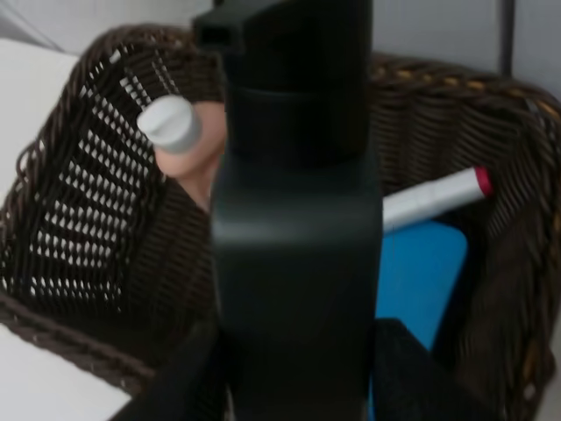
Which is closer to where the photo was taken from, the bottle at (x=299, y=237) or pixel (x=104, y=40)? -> bottle at (x=299, y=237)
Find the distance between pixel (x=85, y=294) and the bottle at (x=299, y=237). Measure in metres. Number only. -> 0.359
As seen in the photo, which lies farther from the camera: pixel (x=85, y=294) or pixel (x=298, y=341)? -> pixel (x=85, y=294)
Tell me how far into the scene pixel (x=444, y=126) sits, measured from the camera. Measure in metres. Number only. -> 0.320
